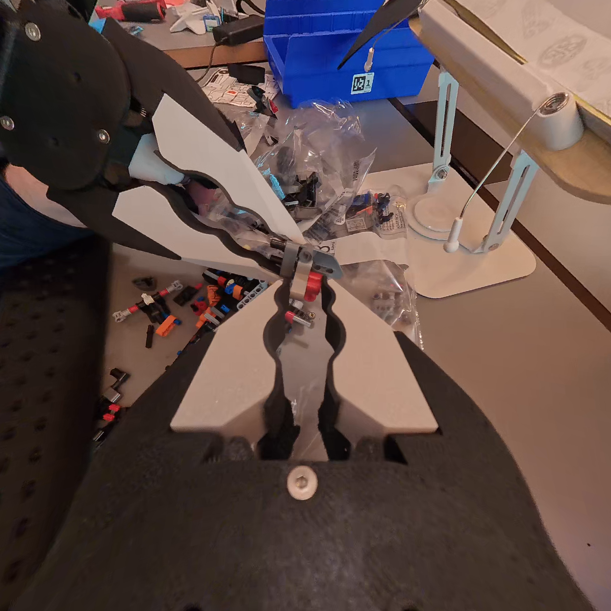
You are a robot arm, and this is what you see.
(1) For this image, determine the depth of point (547, 197). Answer in a sentence.
Solution: The depth is 14.7 in.
(2) Estimate how far from the lens point (87, 262) is. Answer in a sentence.
Solution: The depth is 11.1 in.
(3) Figure out the depth difference between point (324, 141) and the closer point (387, 327)
Tell me briefly.
Solution: Roughly 10.2 in.
(4) Could you tell me how far apart point (547, 197) and point (87, 262) really are? Answer in a sentence.
Solution: My estimate is 24.0 in.
(5) Point (78, 313) — depth? Tell me briefly.
Solution: Maybe 9.9 in.
(6) hey which is further back, point (57, 159) or point (320, 98)
Answer in a sentence.
Solution: Point (320, 98) is deeper.
